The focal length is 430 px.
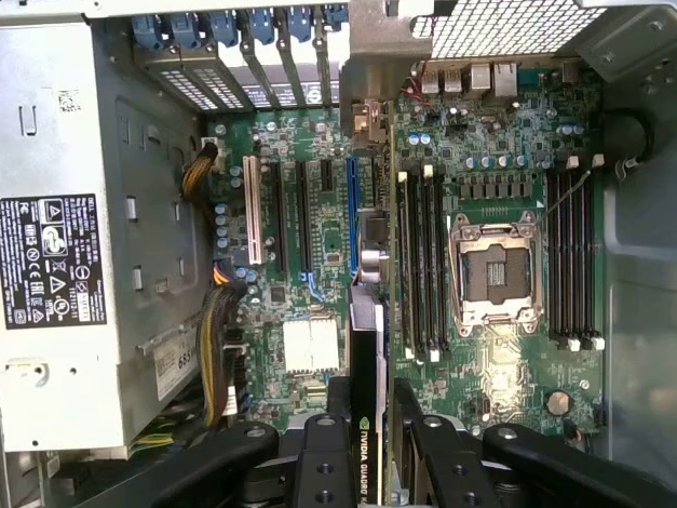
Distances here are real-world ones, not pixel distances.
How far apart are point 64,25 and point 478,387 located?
37.0 cm

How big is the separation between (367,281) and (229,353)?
0.214 m

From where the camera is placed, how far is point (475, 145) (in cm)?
34.7

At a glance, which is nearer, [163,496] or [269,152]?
[163,496]

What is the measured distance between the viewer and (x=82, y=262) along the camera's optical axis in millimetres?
209

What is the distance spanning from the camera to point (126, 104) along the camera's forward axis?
231mm

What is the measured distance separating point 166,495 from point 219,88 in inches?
10.36

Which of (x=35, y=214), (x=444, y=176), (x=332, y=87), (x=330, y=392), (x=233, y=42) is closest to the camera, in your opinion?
(x=330, y=392)

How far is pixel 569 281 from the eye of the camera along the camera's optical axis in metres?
0.355

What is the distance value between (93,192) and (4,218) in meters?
0.046

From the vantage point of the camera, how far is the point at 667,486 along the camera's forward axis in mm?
295

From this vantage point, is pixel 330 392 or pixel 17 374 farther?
pixel 17 374

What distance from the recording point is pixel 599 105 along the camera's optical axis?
346 millimetres

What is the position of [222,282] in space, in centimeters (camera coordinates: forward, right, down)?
(31.9, -8.6, 2.1)

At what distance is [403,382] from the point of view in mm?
156

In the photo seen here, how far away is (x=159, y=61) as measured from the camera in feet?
0.779

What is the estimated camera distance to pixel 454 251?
0.351 meters

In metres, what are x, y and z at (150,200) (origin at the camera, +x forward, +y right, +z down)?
(0.256, -0.113, -0.032)

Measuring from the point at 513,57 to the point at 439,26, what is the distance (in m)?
0.086

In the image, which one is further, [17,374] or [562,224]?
[562,224]

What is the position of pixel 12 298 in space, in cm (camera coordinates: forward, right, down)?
(21.0, -16.2, 2.2)

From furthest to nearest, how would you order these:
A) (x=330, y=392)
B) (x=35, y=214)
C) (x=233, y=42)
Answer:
(x=233, y=42) → (x=35, y=214) → (x=330, y=392)

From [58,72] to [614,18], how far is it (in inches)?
11.88
